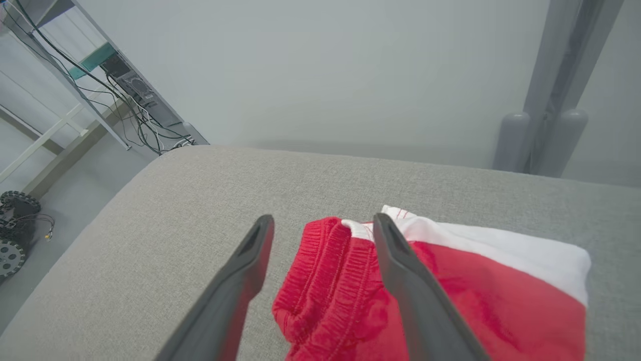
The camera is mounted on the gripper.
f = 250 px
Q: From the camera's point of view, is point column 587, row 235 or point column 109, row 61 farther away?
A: Point column 109, row 61
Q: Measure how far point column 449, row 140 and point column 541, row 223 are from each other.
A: Approx. 31.5 centimetres
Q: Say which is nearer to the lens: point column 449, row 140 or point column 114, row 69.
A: Point column 449, row 140
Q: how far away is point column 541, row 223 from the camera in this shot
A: Approx. 18.4 centimetres
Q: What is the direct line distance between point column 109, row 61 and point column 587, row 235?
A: Approx. 150.2 centimetres
